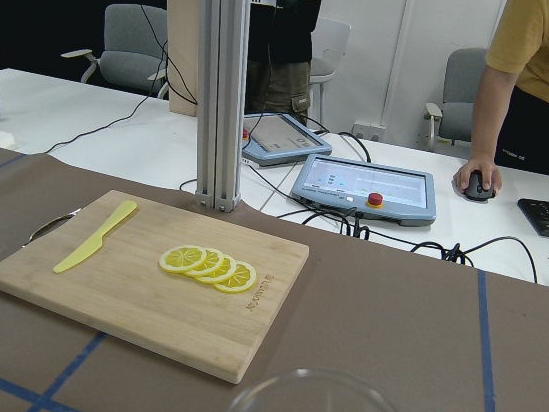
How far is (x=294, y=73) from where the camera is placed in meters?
1.668

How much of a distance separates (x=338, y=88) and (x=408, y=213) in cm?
173.0

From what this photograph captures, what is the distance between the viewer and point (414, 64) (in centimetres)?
235.6

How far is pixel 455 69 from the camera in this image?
2145mm

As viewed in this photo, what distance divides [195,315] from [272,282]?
4.21 inches

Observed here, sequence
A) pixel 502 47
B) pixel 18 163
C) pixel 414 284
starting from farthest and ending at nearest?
1. pixel 502 47
2. pixel 18 163
3. pixel 414 284

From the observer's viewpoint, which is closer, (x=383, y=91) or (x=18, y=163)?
(x=18, y=163)

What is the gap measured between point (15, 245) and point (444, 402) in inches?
21.85

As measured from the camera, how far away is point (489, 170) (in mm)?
1105

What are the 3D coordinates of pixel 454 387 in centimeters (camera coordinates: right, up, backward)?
(18.4, -18.6, -48.0)

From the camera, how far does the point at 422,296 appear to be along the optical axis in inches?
23.62

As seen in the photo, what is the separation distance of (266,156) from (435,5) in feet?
5.253

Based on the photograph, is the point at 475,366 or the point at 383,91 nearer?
the point at 475,366

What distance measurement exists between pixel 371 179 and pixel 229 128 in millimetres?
491

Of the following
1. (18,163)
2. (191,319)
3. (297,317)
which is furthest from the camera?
(18,163)

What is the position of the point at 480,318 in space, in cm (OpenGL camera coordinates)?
(25.2, -13.8, -57.2)

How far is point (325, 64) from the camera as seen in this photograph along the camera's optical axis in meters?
2.318

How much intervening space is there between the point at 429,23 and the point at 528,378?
211.7 centimetres

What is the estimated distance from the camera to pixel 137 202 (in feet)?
2.293

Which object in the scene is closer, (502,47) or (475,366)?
(475,366)

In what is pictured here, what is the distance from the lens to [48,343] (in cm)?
48.0

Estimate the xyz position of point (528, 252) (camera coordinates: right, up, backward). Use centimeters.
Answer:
(48.0, -8.8, -88.1)

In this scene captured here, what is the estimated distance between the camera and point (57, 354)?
46.9 centimetres
